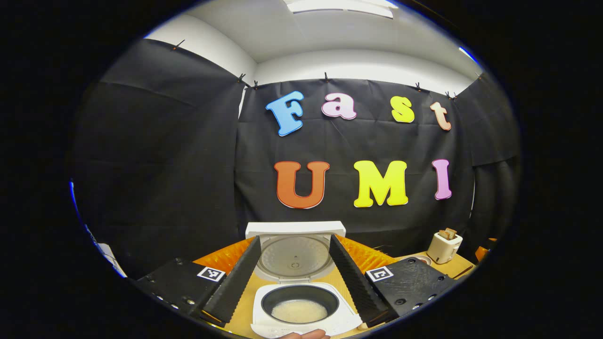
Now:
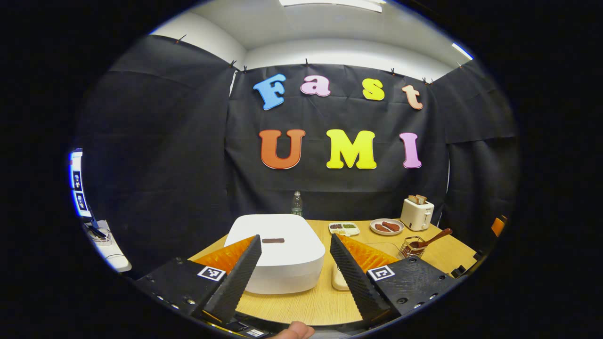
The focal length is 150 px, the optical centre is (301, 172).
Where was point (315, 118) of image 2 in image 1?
[340, 147]
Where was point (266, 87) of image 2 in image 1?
[281, 107]
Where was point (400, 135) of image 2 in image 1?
[433, 163]
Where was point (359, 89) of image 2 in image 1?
[387, 110]
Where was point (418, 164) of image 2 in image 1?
[449, 193]
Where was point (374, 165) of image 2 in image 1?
[405, 201]
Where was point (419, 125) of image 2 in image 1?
[450, 149]
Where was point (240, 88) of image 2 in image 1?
[250, 108]
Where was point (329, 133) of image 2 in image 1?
[356, 165]
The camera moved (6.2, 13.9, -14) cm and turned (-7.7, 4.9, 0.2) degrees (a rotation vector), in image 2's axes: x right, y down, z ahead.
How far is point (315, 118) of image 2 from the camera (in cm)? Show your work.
In image 1: (340, 147)
Lens distortion: too large to triangulate
Depth by eye ≈ 95.6 cm
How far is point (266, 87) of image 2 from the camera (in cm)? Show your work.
In image 1: (281, 107)
Lens distortion: too large to triangulate
Depth by eye ≈ 96.2 cm
